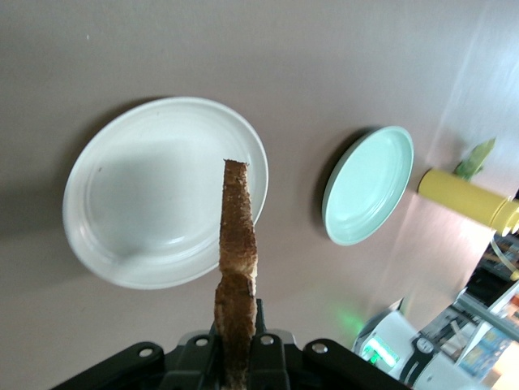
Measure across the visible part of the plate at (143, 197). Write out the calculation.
Real size ~ 19.4 cm
Edge pixels: (92, 272), (235, 111)
Size in the image = sqrt((235 - 92)**2 + (272 - 111)**2) = 215 px
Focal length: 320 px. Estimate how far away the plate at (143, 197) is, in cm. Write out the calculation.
Distance = focal length * real size / size in the image = 320 * 19.4 / 215 = 28.9 cm
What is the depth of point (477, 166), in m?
0.709
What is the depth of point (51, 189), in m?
0.256
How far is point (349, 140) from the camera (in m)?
0.448
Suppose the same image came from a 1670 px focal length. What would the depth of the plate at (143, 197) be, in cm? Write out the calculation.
Distance = focal length * real size / size in the image = 1670 * 19.4 / 215 = 150.7 cm
